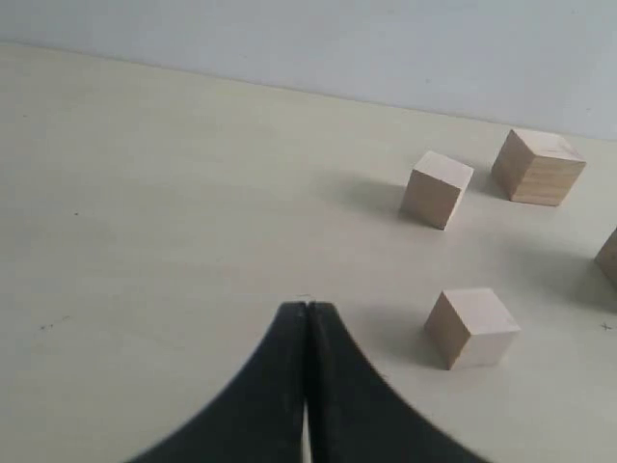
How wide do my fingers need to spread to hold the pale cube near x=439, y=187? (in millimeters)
50 mm.
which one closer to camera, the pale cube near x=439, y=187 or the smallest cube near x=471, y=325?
The smallest cube.
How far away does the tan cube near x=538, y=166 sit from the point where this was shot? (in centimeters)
49.9 cm.
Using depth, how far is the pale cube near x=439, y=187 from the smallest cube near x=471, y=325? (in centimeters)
15.9 cm.
